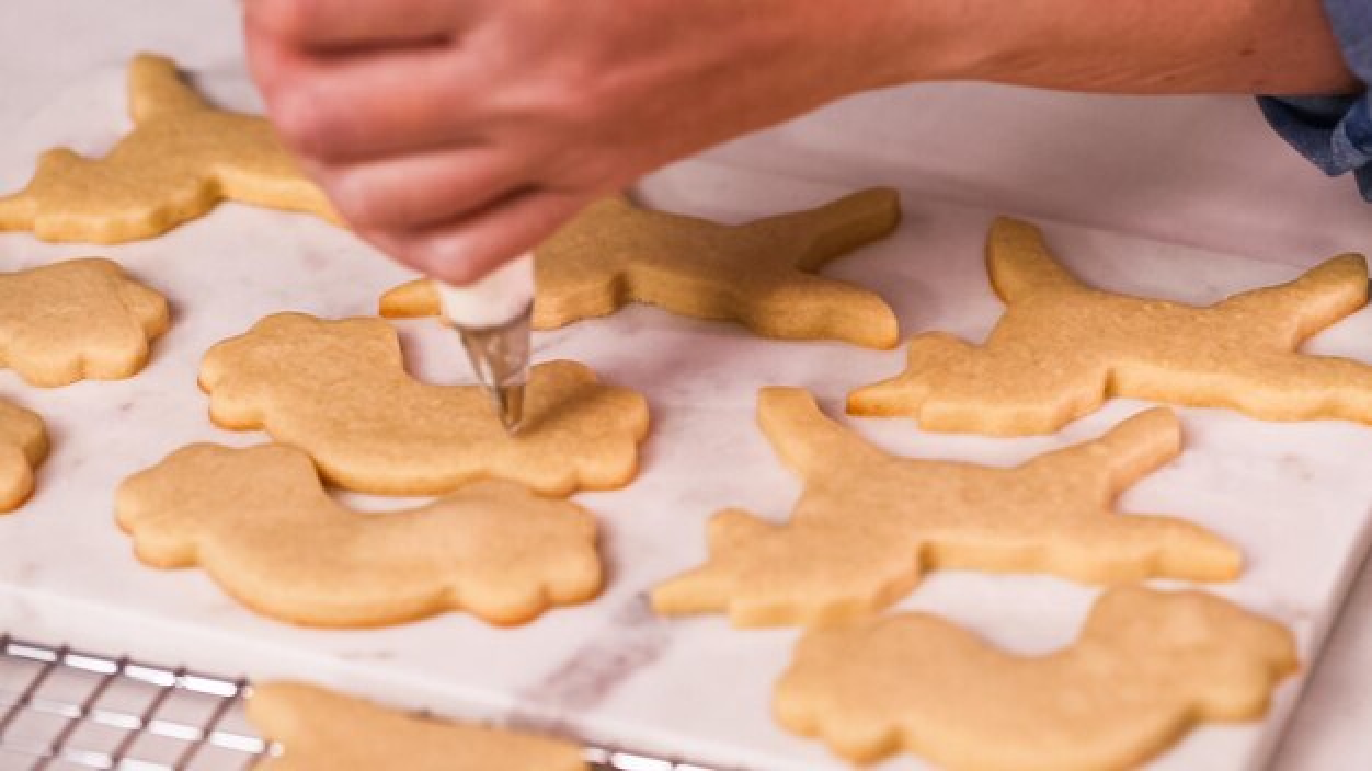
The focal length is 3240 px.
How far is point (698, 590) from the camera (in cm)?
61.1
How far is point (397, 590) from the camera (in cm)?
61.0
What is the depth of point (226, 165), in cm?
74.6
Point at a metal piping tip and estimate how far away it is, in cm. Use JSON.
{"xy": [500, 364], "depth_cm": 63.2}
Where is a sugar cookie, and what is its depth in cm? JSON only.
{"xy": [934, 524], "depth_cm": 62.2}
